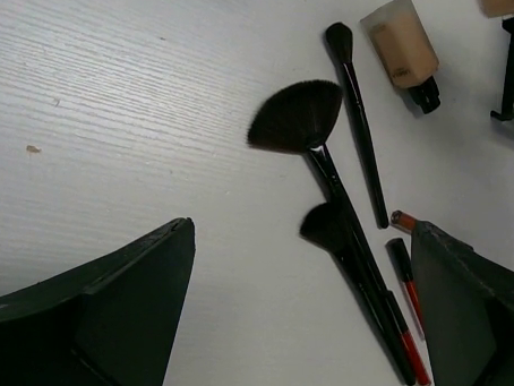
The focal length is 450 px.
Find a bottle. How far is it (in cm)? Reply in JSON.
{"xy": [394, 27], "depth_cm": 35.5}
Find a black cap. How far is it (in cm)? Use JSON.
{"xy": [427, 93], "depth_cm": 38.4}
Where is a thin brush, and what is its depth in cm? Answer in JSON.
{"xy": [339, 36], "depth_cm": 34.6}
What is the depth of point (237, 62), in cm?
31.1
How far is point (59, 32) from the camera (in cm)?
25.2
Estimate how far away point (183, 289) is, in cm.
14.2
